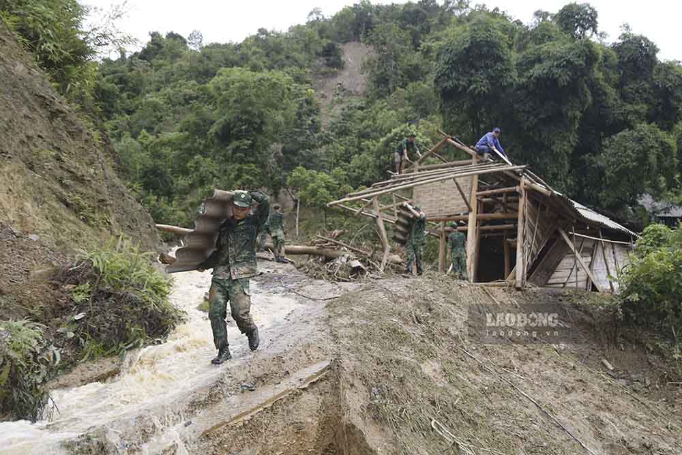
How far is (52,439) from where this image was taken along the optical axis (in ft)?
11.5

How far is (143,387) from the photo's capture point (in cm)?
482

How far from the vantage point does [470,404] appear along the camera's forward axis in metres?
5.59

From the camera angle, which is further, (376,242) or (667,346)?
(376,242)

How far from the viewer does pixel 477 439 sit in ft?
16.4

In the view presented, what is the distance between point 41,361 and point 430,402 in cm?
405

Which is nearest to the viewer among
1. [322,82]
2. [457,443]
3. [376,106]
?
[457,443]

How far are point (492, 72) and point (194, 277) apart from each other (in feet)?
51.7

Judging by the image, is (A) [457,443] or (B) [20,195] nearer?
(A) [457,443]

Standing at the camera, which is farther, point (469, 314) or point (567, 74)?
point (567, 74)

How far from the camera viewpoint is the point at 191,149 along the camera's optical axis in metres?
26.4

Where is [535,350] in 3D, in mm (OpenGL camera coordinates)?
(3507, -2219, -8570)

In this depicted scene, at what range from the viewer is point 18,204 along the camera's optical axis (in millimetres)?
6488

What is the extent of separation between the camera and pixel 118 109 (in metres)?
32.8

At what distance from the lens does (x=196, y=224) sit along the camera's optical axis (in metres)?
4.82

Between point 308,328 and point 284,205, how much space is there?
2289 cm

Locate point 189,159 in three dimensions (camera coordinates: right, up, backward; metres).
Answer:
(-8.38, 3.73, -26.19)

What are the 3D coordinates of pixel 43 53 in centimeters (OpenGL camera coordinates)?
(-612, 358, -977)

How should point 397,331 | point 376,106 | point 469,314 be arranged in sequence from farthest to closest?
point 376,106 → point 469,314 → point 397,331

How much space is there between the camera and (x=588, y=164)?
20.8m

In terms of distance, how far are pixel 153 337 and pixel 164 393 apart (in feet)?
5.53

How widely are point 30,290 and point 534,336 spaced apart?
839 centimetres

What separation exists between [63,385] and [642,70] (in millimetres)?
25686
